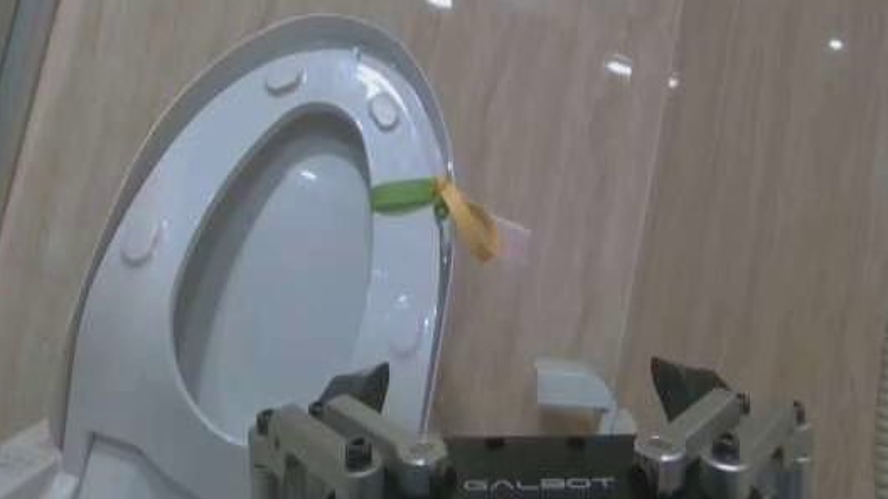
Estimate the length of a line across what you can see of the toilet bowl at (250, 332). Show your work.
Real size ≈ 37.2 cm
Edges: (86, 286), (432, 383)
Size in pixels = √((432 - 86)² + (383 - 286)²) = 359 px
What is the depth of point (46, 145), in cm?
93.6
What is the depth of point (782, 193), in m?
0.552
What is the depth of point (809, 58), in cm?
55.5
